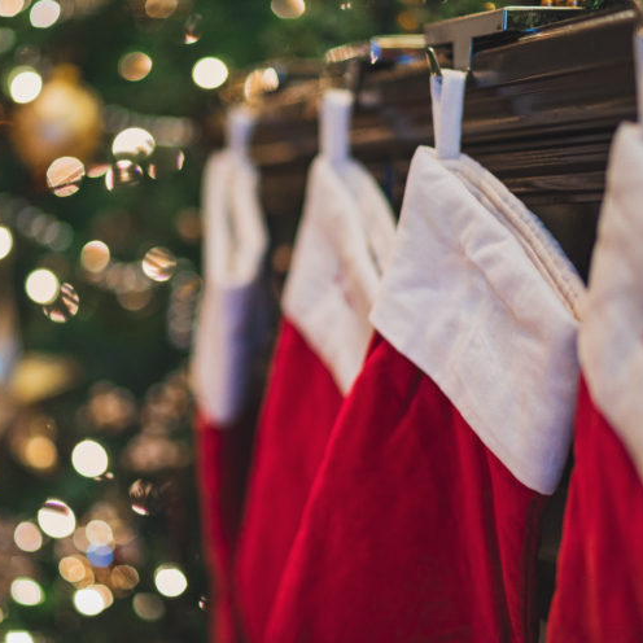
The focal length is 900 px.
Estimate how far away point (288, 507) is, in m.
0.67
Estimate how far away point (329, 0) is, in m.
0.72
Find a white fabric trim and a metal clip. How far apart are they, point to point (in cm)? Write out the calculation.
White fabric trim: pixel (485, 313), depth: about 47.5 cm
Metal clip: pixel (490, 27), depth: about 47.1 cm
Offset across the image: about 14.9 cm
Depth offset = 47.5 - 47.1 = 0.4 cm
Distance = sqrt(offset across the image^2 + depth offset^2) = sqrt(14.9^2 + 0.4^2) = 14.9 cm
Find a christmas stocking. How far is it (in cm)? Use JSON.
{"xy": [441, 434], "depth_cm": 52.8}
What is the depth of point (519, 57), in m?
0.47
